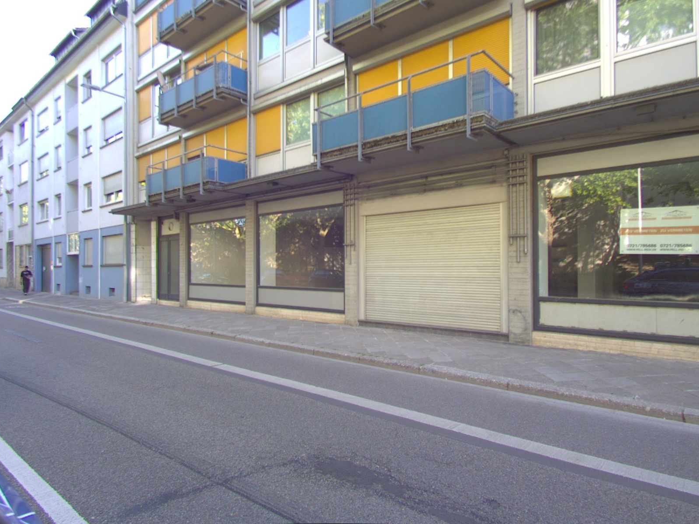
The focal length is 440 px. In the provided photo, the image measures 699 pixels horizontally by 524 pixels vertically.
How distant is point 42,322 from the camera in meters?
13.1

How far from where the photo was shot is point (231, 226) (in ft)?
52.6

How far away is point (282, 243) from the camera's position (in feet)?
62.8

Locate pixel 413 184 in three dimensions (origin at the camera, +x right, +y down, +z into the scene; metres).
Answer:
(1.38, -1.64, 9.43)

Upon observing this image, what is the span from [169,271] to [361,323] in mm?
9421

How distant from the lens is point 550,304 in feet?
25.4

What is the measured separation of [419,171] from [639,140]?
3.87 m

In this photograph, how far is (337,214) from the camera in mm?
12746

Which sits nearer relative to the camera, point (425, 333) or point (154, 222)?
point (425, 333)

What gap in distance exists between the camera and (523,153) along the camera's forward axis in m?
7.97

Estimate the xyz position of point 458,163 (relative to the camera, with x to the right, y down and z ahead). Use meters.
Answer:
(2.17, -1.90, 8.74)

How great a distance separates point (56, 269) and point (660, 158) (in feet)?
93.8

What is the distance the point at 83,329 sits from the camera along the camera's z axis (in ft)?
37.5

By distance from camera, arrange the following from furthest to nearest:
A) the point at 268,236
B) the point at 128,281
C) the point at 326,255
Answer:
the point at 326,255 → the point at 128,281 → the point at 268,236

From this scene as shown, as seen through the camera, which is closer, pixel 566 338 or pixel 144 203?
pixel 566 338

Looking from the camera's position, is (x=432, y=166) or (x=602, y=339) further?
(x=432, y=166)

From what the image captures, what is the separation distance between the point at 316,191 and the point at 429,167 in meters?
3.36

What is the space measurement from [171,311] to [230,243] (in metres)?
3.47

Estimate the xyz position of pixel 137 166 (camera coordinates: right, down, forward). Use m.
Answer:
(-9.03, -3.96, 18.28)

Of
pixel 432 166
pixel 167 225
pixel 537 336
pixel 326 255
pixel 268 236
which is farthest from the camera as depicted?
pixel 326 255

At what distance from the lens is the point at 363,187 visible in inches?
410

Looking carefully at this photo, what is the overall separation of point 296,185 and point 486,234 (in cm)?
538

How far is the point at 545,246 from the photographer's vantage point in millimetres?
8158
